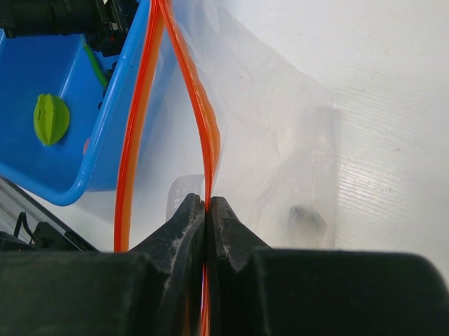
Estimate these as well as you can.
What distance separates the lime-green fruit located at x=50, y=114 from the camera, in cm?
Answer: 54.1 cm.
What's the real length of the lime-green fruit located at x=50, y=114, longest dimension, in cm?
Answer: 9.0 cm.
